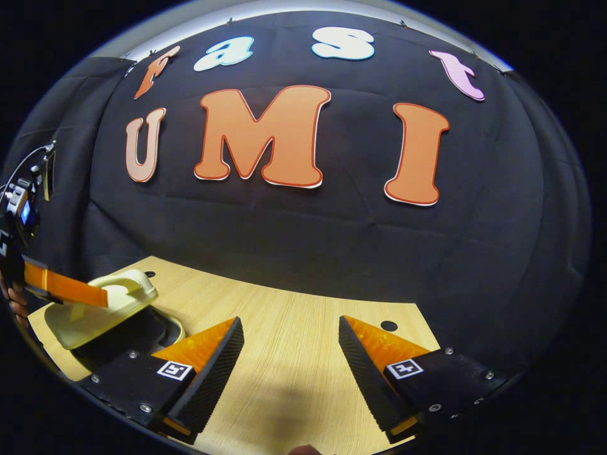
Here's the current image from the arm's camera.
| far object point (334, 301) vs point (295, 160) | Point (334, 301) |
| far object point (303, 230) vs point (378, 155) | Point (303, 230) |
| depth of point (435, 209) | 452 mm |
